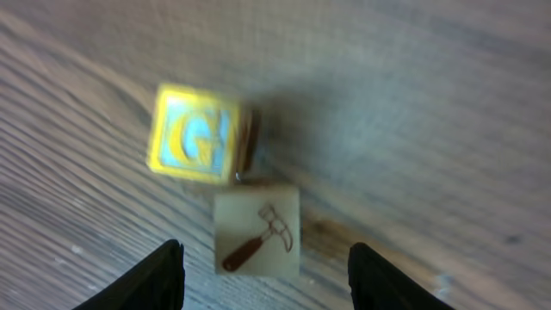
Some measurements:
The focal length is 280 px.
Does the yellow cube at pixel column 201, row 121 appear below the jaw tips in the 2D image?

No.

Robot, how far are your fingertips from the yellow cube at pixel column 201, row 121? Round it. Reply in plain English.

Looks like 0.05 m.

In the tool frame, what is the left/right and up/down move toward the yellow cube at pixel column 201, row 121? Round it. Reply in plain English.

Move the gripper 0.02 m left and 0.04 m up.

